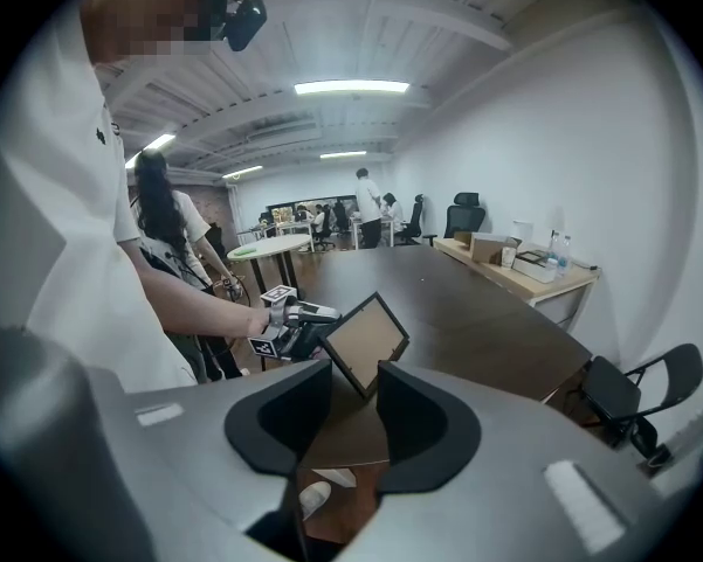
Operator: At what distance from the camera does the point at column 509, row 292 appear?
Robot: 0.55 m.
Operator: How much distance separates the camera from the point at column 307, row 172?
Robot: 4.42 m.
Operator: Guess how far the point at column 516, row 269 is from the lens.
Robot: 0.71 m.
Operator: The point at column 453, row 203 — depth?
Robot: 2.21 m.
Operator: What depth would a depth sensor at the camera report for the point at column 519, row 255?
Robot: 0.71 m.
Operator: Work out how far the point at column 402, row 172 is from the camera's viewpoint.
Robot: 3.66 m.
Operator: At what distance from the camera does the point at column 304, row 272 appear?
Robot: 2.90 m.
